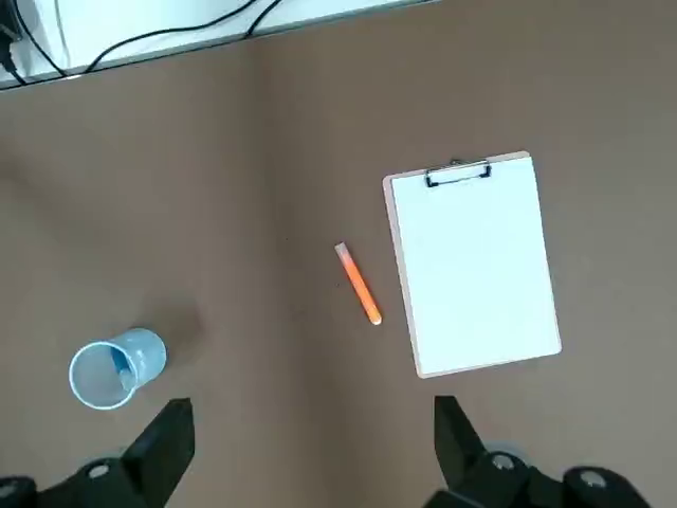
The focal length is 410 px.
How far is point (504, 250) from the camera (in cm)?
60.8
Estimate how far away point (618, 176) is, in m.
0.604
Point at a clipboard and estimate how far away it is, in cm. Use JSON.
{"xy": [467, 228], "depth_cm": 60.7}
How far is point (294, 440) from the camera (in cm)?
62.5
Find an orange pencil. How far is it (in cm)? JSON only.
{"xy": [346, 259], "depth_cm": 61.1}
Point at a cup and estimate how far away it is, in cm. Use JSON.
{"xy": [109, 369], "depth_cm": 57.6}
